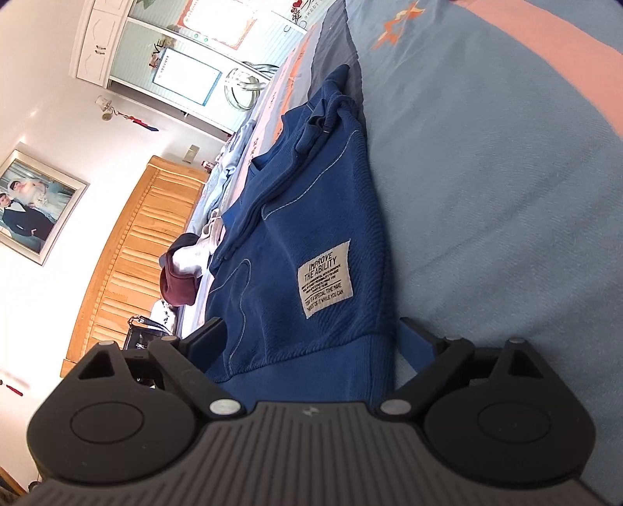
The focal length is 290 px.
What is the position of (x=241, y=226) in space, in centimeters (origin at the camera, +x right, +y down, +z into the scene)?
(-11.7, -4.6, 48.0)

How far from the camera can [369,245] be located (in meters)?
0.195

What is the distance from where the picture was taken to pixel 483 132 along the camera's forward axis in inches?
5.92

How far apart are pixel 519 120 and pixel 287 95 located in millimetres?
812

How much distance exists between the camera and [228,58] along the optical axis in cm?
206.0

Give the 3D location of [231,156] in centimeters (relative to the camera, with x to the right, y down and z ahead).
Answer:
(-31.1, -37.6, 106.2)

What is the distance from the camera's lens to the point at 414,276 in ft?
0.540

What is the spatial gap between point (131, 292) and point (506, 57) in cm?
186.4

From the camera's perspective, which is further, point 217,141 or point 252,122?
point 217,141

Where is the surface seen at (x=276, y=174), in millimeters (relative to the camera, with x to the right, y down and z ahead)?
(-53, -116, 418)

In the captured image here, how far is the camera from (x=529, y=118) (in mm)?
120

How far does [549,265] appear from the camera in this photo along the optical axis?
96 mm

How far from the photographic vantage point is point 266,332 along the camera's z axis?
0.262 metres

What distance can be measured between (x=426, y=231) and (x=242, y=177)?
742mm

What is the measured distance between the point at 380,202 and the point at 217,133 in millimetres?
2960

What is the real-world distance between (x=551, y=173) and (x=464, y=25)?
0.207 metres

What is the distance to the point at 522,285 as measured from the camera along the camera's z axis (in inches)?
4.13

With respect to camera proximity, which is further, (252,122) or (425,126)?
(252,122)

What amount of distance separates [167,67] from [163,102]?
0.410 meters

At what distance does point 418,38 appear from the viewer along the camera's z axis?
25.3 centimetres

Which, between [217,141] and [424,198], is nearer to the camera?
[424,198]

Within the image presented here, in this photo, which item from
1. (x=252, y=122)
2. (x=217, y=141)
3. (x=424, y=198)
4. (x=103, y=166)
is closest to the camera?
(x=424, y=198)

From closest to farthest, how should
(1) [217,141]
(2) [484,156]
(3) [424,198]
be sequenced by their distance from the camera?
(2) [484,156] → (3) [424,198] → (1) [217,141]
